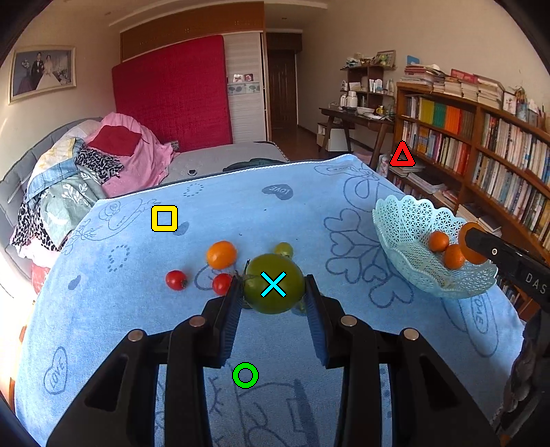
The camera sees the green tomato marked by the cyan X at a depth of 10.2 centimeters.
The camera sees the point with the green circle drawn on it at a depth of 16.7 centimeters.
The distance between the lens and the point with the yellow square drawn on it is 38.4 centimeters.
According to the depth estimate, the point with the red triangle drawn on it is 152.5 centimeters from the camera.
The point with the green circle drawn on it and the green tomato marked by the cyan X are 13.5 centimeters apart.
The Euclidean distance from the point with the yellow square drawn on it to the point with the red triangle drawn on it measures 187.9 centimeters.
